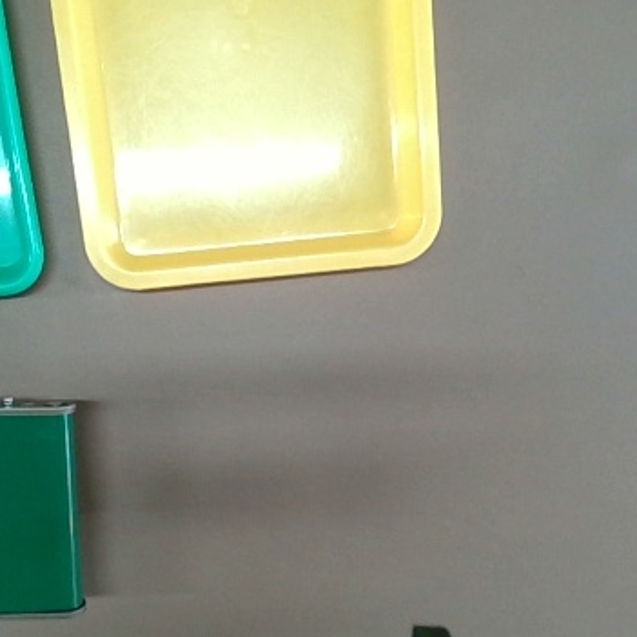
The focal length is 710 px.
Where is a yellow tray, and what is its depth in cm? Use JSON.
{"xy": [249, 86], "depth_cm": 51.9}
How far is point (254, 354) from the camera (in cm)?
55.7
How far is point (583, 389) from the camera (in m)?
0.575
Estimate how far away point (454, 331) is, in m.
0.561
